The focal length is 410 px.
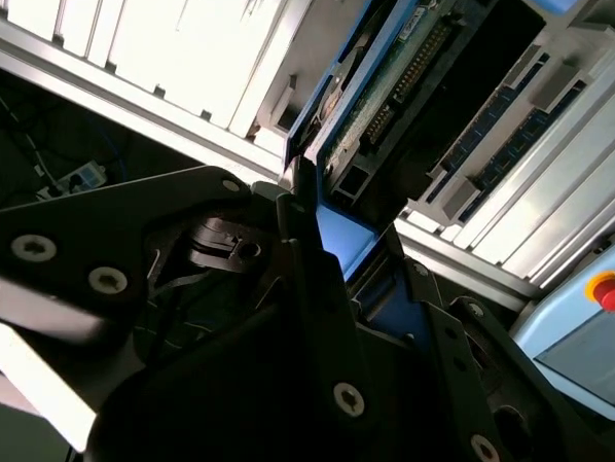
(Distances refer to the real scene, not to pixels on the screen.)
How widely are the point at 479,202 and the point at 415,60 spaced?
25.8 cm

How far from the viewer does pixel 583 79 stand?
29.3 cm

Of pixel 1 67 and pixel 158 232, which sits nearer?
pixel 158 232

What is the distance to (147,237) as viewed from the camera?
0.270ft

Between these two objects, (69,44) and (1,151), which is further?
(1,151)

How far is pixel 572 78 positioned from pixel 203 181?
306 mm

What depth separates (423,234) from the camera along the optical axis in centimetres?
39.6

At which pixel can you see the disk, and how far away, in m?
(389, 89), 0.119 m

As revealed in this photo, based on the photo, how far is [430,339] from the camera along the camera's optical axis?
92 millimetres

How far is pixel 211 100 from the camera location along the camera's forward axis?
328mm

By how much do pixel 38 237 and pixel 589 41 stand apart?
1.194 ft

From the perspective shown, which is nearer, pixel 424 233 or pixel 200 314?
pixel 424 233

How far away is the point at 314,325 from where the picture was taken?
0.251ft

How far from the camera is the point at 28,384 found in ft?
0.222

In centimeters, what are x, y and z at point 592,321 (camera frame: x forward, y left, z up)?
(41.7, -29.4, -9.3)

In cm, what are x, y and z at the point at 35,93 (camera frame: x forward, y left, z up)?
(112.4, 76.5, 38.8)

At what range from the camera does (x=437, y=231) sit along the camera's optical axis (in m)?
0.397

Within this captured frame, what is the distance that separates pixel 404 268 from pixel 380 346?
40 mm
